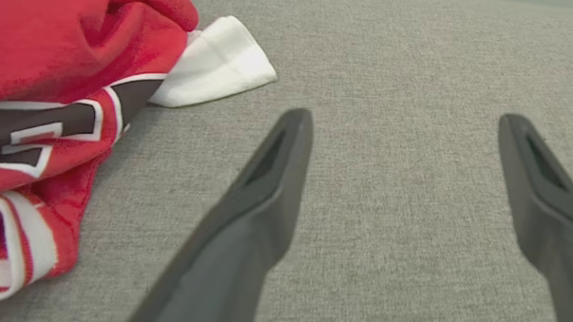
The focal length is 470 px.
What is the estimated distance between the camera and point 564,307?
6.7 centimetres

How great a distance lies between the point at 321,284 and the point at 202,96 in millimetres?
111

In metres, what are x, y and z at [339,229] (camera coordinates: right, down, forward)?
(0.021, 0.027, 0.190)

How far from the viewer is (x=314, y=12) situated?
309mm

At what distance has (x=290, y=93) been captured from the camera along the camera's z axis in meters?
0.244

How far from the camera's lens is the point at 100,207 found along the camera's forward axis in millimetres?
199

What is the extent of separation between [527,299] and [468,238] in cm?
3.1

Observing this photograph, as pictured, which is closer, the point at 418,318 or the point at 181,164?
the point at 418,318

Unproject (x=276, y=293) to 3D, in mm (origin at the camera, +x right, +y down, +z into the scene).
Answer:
(-3, 46, 175)

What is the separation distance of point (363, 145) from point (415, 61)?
0.083 metres

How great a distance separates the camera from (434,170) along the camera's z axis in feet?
0.685

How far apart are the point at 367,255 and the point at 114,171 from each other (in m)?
0.109

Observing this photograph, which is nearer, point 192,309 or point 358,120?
point 192,309

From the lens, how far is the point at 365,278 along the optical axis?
0.177 m

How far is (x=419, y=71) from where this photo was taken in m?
0.261

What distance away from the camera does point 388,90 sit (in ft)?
0.810

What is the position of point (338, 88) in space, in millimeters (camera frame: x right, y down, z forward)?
(27, -39, 247)

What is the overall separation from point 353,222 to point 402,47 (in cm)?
13.8

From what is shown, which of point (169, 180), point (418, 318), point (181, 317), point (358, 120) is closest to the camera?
point (181, 317)

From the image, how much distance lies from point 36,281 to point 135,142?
2.60 inches

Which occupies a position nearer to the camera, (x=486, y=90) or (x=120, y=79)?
(x=120, y=79)

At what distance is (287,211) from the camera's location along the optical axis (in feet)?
0.285

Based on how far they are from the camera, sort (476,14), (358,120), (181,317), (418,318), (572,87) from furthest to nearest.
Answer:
(476,14) > (572,87) > (358,120) > (418,318) > (181,317)
